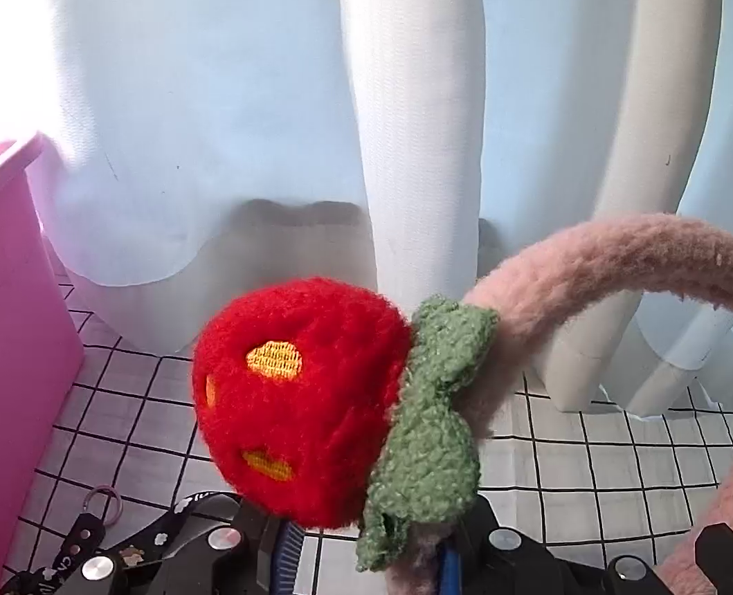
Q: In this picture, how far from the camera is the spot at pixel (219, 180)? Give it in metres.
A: Roughly 0.292 metres from the viewpoint.
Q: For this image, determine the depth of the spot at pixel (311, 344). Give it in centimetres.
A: 7.4 centimetres, roughly.
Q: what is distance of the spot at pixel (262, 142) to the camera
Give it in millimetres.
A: I'd say 285 millimetres.
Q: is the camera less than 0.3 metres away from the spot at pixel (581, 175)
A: yep
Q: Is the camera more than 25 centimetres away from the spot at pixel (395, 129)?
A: nope
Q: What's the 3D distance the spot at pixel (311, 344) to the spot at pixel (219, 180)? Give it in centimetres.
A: ~25.8 centimetres
